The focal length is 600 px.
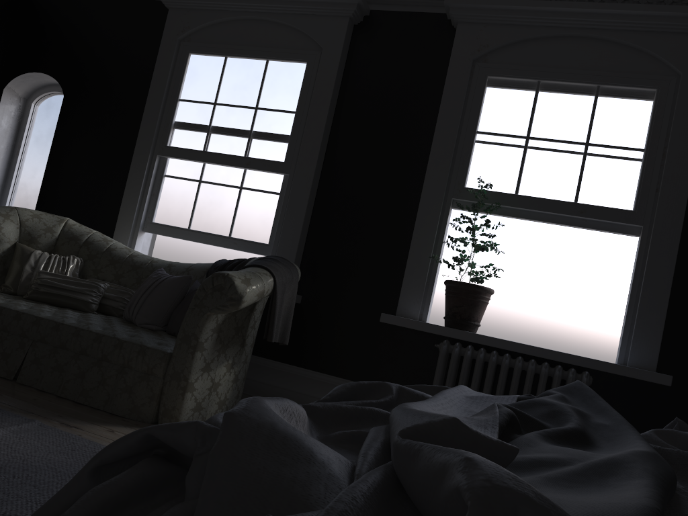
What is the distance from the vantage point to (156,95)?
220 inches

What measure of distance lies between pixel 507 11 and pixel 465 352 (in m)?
2.63

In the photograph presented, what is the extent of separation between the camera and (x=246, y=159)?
524 cm

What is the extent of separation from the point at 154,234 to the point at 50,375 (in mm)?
2498

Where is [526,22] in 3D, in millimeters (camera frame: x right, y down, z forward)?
(1401, -1900, 4575)

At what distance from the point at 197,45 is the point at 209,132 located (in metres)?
0.87

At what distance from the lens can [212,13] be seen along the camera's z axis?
5.51 meters

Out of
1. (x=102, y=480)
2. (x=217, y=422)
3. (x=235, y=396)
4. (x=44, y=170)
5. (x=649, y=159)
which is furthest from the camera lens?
(x=44, y=170)

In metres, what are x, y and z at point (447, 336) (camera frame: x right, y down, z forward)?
(0.75, 0.48, 4.33)

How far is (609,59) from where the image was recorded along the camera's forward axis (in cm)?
443

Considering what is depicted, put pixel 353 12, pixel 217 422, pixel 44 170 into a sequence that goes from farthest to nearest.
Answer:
pixel 44 170, pixel 353 12, pixel 217 422

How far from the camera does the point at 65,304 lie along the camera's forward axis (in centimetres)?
432

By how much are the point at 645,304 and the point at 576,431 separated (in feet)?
10.6

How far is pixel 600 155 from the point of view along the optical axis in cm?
437

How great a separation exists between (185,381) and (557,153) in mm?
3114

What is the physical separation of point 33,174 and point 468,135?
4771mm

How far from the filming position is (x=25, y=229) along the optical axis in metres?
4.78

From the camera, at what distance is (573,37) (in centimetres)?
453

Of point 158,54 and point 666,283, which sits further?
point 158,54

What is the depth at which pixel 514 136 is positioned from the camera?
457cm

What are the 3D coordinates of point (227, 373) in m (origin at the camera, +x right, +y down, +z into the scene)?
(-0.73, 0.65, 3.75)

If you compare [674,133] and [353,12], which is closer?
[674,133]
